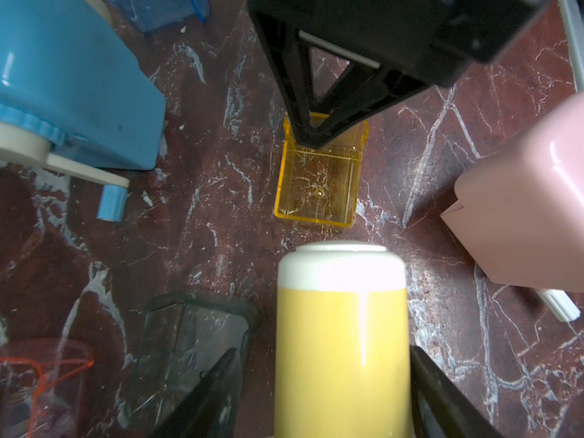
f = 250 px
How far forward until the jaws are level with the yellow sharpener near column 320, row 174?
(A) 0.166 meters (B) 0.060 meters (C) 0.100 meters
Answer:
C
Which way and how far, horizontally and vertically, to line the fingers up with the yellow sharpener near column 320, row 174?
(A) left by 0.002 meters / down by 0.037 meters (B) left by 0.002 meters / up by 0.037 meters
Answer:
B
